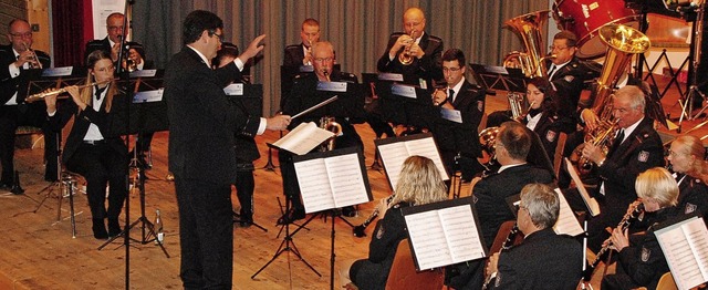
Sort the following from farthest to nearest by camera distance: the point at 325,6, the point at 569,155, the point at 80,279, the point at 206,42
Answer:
the point at 325,6 > the point at 569,155 > the point at 80,279 > the point at 206,42

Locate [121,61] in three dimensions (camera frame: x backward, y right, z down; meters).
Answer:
(-5.68, -1.40, -0.50)

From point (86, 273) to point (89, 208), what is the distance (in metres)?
1.79

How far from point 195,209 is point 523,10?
9225mm

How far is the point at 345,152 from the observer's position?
5.80m

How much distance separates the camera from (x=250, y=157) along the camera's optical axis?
7.62 m

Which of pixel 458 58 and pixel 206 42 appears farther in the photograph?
pixel 458 58

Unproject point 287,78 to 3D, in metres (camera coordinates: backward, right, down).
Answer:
(-9.02, -0.64, -0.64)

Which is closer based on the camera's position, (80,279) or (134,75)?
(80,279)

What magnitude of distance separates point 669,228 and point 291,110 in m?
3.72

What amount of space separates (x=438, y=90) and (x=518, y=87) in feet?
2.37

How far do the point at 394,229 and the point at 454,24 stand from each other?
28.4 ft

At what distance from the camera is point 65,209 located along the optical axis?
8539mm

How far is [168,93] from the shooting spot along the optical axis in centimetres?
576

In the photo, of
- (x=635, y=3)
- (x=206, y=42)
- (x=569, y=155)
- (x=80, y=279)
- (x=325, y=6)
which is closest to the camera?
(x=206, y=42)

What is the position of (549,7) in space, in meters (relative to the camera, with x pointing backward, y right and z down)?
(-14.37, 2.97, -2.09)

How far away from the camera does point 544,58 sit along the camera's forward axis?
9.25m

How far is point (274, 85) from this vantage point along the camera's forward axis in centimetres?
1202

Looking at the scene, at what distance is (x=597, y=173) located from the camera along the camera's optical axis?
6992mm

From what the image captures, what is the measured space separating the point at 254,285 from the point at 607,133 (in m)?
2.88

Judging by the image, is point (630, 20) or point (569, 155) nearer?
point (569, 155)

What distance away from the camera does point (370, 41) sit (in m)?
12.7

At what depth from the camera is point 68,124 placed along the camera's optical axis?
7848 mm
